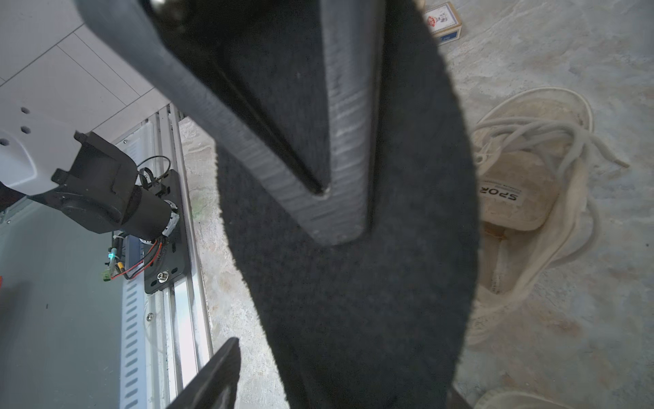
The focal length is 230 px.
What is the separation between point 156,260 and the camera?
0.343 meters

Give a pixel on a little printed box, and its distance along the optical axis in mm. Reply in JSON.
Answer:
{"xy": [444, 23], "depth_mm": 337}

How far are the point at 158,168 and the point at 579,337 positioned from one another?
619mm

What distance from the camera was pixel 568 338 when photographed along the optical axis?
18.3 cm

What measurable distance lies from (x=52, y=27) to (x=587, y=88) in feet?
2.635

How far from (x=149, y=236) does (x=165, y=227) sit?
2.4 centimetres

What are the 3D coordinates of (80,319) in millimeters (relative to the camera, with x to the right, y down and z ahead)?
(-364, 147, 352)

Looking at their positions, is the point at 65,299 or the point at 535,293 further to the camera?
the point at 65,299

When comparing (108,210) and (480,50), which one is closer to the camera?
(108,210)

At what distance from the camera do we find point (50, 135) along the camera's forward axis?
0.509 meters

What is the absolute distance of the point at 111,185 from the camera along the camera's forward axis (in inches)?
10.08

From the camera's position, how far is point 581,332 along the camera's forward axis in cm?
18.2

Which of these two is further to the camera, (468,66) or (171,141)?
(171,141)

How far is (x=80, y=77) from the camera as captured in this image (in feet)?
1.532

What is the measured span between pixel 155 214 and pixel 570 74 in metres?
0.556

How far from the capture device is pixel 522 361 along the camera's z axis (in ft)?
0.607

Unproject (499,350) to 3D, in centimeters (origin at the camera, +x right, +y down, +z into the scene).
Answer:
(15.4, 10.5, 19.2)

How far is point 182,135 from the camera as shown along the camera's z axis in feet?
1.591
